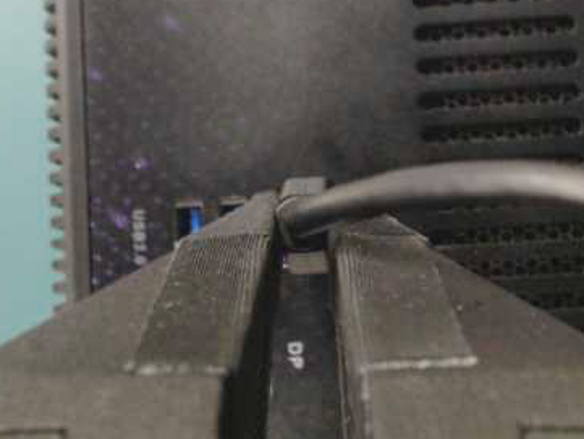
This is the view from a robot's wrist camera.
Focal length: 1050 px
Compute the depth of the spot at pixel (348, 25) in camera coordinates. In millimeters, please.
185 millimetres.
What depth would a depth sensor at the camera report for the spot at pixel (440, 133)? In millimeters, please.
185 millimetres.
how far away is the spot at pixel (135, 179) from the camera in this shot
In millimeters, please.
187 millimetres.
Next, the distance between the spot at pixel (131, 136) and the spot at pixel (348, 25). In millimeters, please.
43 millimetres.
So how far away from us is the spot at pixel (303, 26) in this picture? In millimeters, please.
186 millimetres.
How far does the camera sit from the spot at pixel (423, 423)? In millimeters, please.
83 millimetres.
Is the spot at pixel (541, 75) at less than 400 millimetres from the camera? Answer yes or no.
Yes.
Can you tell how far the spot at pixel (131, 136) is from the camera? In millimeters, please.
187 millimetres.
